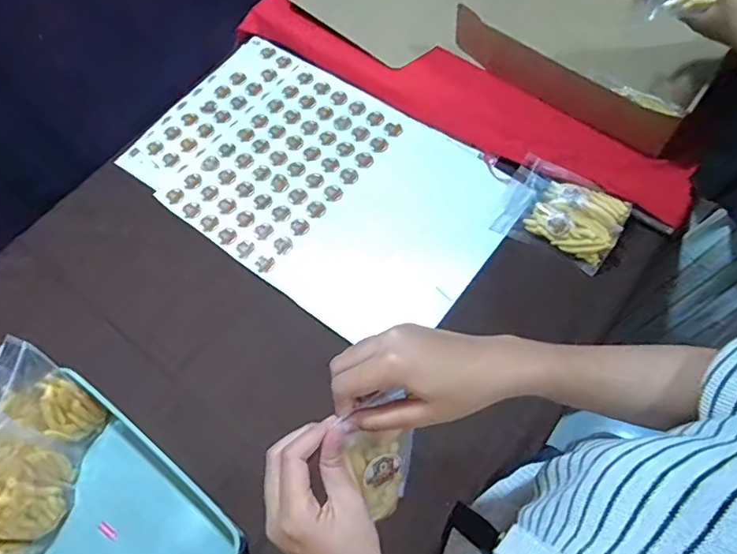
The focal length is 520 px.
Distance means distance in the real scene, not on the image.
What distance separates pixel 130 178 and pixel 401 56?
602 millimetres

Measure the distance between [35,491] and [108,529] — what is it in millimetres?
93

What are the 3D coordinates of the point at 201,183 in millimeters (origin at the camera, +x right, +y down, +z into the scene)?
(-264, -148, 822)

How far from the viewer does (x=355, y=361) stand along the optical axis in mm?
338

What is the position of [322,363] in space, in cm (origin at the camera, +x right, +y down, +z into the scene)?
(-6.0, 11.3, 67.9)

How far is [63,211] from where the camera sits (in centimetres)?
81.0

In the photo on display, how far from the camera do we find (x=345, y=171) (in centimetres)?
81.8

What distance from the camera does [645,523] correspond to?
272mm

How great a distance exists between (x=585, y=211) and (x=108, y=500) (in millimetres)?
726

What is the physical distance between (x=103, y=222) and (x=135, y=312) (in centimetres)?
16.7

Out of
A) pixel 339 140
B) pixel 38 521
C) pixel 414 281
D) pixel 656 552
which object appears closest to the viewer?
pixel 656 552

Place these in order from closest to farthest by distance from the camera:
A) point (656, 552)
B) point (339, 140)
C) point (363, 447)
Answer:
point (656, 552), point (363, 447), point (339, 140)

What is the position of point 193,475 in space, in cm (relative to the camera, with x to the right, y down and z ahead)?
(-21.3, 24.2, 63.2)

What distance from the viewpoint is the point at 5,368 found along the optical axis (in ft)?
1.828

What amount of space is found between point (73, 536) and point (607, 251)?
0.760 m

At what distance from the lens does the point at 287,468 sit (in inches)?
12.69

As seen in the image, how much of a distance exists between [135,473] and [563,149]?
79.5 centimetres

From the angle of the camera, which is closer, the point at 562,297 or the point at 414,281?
the point at 414,281

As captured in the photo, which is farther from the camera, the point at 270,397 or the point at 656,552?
the point at 270,397

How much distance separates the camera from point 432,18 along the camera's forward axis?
1078 millimetres

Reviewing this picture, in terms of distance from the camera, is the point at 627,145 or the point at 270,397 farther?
the point at 627,145

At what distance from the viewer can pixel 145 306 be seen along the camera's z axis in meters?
0.730

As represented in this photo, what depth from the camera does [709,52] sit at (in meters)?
0.822
